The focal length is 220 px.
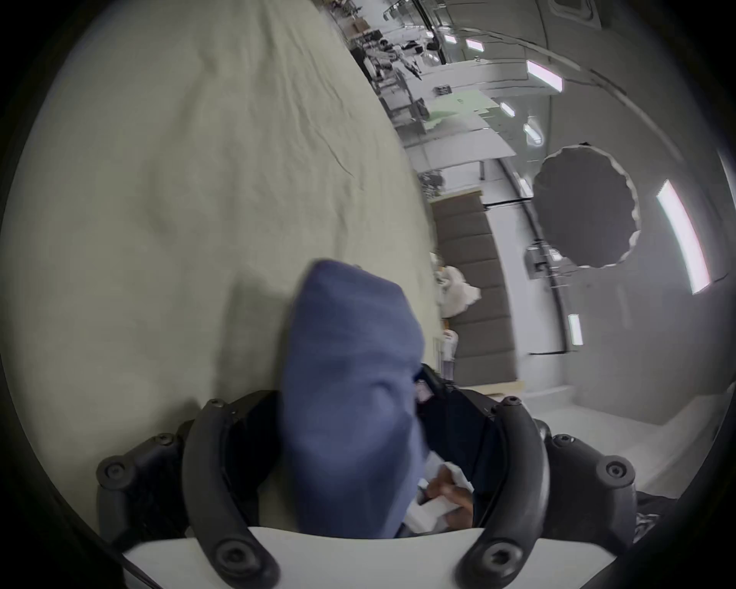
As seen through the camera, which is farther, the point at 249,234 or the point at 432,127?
the point at 432,127

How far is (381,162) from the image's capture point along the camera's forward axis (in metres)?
0.367

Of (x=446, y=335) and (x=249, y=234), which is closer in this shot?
(x=249, y=234)

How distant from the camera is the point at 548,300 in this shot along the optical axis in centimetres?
489.6

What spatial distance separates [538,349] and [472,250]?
5.870 m

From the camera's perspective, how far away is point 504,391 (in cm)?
84.0

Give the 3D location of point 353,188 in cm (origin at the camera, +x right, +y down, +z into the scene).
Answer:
(-1.6, -11.6, 21.7)

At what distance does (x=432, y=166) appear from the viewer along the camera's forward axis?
2.455 metres

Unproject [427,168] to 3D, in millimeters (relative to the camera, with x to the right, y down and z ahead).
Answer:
(772, -1659, 2477)

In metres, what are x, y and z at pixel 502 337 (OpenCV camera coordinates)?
(0.647, 0.202, 0.910)

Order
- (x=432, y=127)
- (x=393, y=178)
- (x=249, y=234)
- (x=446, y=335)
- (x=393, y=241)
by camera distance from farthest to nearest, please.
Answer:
(x=432, y=127), (x=446, y=335), (x=393, y=178), (x=393, y=241), (x=249, y=234)

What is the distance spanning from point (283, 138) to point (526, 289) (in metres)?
6.980

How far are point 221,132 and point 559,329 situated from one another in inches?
282.48

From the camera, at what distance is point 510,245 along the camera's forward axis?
18.927 ft

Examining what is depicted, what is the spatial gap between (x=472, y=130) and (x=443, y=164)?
108.9cm

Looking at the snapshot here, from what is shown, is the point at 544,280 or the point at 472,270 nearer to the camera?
the point at 472,270

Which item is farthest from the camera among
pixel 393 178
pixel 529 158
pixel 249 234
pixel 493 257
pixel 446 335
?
pixel 529 158

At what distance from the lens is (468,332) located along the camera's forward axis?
982 mm

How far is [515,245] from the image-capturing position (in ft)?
18.649

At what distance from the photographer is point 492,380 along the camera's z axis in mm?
880

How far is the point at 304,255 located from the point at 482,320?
103.7cm

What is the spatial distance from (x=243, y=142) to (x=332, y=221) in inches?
3.73

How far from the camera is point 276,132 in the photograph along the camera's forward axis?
0.358 ft
